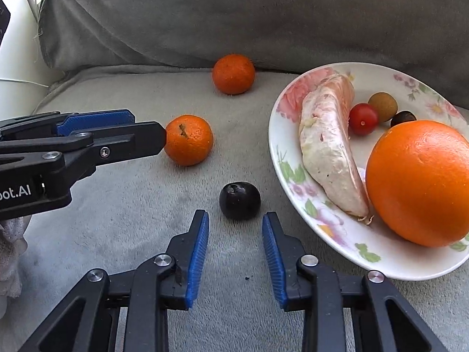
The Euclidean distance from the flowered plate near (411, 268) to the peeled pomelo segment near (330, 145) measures 8 cm.
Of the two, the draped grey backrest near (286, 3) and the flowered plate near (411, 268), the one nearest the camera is the flowered plate.
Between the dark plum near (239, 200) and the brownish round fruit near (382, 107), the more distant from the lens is the brownish round fruit.
